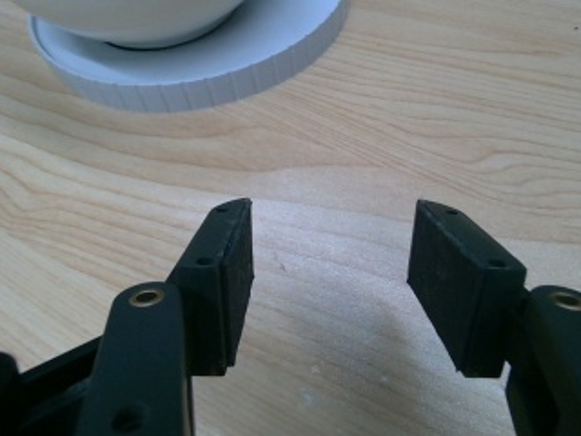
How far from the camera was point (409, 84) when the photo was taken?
17.6cm

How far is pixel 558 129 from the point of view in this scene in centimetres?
15.5

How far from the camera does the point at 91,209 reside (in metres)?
0.154

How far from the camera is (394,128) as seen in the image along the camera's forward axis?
163 millimetres

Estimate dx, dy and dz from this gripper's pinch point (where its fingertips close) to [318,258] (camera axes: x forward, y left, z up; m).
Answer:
(0.023, 0.002, -0.008)

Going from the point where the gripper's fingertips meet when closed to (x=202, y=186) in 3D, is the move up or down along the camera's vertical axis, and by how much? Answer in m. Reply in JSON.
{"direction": "up", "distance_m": 0.019}

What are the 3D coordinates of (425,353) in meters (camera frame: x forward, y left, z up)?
(0.116, -0.040, -0.040)

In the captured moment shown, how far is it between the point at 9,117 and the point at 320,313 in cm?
17.2

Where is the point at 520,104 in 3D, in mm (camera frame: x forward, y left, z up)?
(164, -98, 48)

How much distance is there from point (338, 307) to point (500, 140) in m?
0.095

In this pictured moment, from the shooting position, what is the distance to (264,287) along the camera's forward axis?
0.431ft

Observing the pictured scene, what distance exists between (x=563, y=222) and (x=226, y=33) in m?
0.160

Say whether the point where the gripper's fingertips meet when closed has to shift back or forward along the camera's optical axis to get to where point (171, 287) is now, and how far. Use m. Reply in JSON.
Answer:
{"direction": "back", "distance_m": 0.040}

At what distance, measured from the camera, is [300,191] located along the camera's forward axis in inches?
5.91

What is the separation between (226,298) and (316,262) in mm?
63

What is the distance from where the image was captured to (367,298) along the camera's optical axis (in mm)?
126

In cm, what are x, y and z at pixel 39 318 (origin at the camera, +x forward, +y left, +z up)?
(13.2, 8.3, -3.4)

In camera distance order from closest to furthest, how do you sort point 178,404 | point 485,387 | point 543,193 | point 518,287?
point 178,404 → point 518,287 → point 485,387 → point 543,193

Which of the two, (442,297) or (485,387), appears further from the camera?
(485,387)

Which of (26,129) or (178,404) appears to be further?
(26,129)

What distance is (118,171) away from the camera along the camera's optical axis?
163 millimetres

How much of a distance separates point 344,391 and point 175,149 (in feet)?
0.376

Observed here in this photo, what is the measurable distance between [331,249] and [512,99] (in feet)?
0.350

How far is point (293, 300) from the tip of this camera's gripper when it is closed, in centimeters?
2.8

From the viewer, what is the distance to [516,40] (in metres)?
0.186

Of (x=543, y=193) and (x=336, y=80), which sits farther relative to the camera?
(x=336, y=80)

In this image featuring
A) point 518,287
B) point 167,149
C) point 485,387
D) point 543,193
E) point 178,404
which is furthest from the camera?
point 167,149
